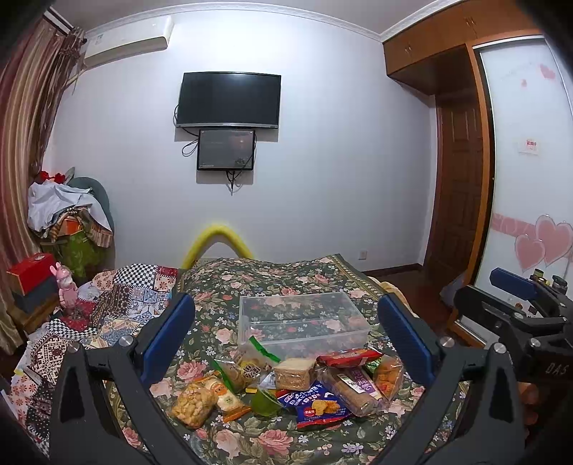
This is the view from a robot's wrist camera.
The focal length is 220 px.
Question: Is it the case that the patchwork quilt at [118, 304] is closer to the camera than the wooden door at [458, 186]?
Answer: Yes

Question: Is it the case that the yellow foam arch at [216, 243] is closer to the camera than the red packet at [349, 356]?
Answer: No

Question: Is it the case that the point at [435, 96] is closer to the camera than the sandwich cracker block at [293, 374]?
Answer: No

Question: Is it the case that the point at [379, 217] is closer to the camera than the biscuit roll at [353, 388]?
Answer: No

